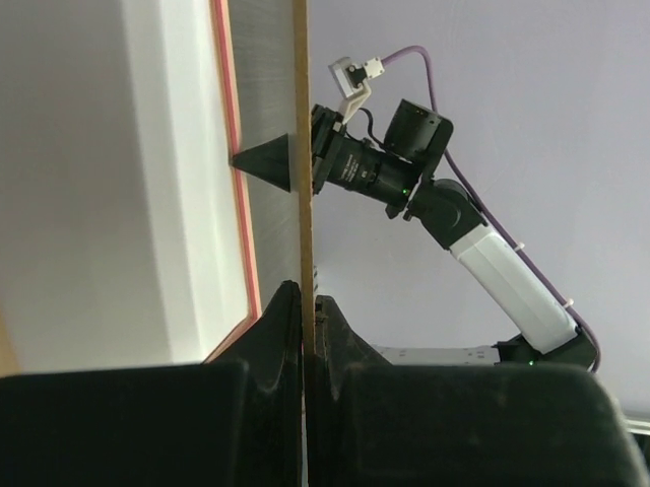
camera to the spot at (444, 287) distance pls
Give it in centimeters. 89.3
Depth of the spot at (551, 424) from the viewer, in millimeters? 32
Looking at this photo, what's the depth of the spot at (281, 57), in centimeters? 70.2
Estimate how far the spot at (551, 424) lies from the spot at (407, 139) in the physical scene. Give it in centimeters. 50.2
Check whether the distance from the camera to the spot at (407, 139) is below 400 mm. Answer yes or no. No.
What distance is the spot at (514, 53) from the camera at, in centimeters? 72.4
